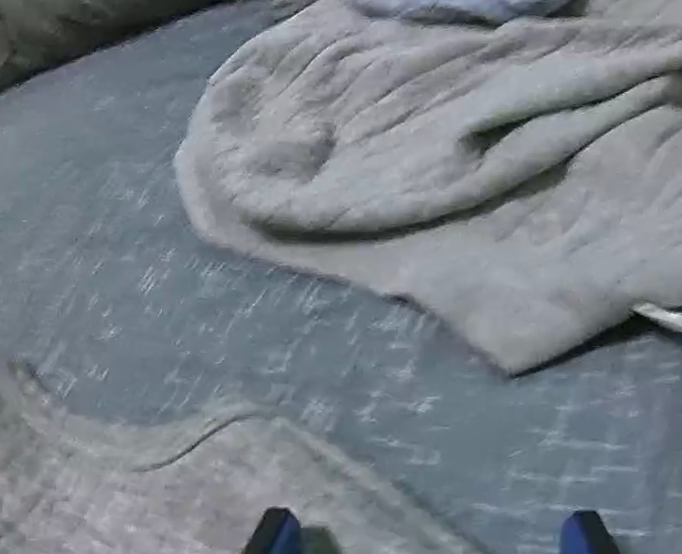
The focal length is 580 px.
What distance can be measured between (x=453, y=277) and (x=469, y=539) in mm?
87

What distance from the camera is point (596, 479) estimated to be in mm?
136

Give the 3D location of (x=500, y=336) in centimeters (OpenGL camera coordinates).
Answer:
(4.8, -1.8, -17.0)

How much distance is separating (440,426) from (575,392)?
0.041m

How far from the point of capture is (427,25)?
307 mm

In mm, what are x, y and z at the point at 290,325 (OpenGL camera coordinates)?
(-18, -17, -208)

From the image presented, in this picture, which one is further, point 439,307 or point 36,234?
point 36,234

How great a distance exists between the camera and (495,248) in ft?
0.633

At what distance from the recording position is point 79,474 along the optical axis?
177 mm

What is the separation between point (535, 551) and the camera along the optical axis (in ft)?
0.418

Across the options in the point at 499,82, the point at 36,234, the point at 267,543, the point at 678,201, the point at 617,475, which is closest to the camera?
the point at 267,543

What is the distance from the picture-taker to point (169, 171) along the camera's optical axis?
322 millimetres

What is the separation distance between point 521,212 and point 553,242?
22 mm

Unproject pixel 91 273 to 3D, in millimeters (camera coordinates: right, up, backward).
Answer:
(-126, 6, -273)

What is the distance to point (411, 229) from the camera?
21.7 cm

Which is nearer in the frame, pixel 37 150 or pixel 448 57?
pixel 448 57

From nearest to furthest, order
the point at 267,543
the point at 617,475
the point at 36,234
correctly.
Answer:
1. the point at 267,543
2. the point at 617,475
3. the point at 36,234

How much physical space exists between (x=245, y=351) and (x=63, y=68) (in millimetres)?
561

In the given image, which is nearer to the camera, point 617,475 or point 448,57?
point 617,475

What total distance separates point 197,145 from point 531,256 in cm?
19.1

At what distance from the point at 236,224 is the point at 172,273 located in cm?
3.6

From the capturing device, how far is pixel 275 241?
242mm

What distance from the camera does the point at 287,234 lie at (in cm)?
24.0
